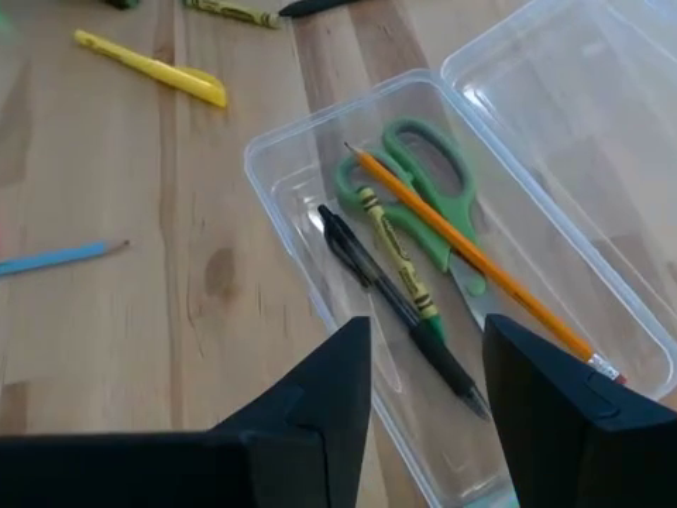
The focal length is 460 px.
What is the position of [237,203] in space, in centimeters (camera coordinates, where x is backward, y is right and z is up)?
(-28.2, -6.0, 3.0)

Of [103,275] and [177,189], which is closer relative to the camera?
[103,275]

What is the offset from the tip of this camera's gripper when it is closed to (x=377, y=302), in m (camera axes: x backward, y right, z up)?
(-0.135, 0.000, -0.006)

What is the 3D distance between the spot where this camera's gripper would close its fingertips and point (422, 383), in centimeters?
12.5

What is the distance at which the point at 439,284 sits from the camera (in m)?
0.243

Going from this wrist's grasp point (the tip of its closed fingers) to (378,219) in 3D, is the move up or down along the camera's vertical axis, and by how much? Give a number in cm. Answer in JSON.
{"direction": "up", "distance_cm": 3.9}

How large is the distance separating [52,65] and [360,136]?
235mm

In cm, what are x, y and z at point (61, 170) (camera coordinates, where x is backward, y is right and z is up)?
(-30.5, -17.4, 5.3)

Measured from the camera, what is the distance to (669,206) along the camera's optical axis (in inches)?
10.00

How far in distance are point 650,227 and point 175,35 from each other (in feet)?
1.161

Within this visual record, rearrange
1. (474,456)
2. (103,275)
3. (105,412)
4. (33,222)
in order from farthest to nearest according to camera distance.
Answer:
1. (33,222)
2. (103,275)
3. (105,412)
4. (474,456)

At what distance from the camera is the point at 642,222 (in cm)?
25.1

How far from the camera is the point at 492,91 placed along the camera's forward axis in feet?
1.005

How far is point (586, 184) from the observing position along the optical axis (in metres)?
0.266

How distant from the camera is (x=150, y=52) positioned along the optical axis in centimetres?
35.0

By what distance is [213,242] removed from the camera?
27.1cm

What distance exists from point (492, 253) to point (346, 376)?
19.8 centimetres

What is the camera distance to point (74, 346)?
250 mm

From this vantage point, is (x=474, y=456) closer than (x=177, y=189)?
Yes

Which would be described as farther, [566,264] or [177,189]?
[177,189]

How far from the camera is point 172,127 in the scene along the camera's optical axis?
31.4cm

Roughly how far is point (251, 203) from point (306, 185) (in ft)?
0.114

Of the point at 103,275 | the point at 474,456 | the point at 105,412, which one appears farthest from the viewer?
the point at 103,275

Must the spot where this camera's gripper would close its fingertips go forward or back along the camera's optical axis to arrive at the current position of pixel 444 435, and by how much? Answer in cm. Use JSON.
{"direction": "forward", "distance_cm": 10.4}

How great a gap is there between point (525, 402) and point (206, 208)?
0.241 m

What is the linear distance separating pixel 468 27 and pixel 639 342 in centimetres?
25.2

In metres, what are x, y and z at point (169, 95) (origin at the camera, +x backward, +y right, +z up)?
(-0.328, -0.115, 0.110)
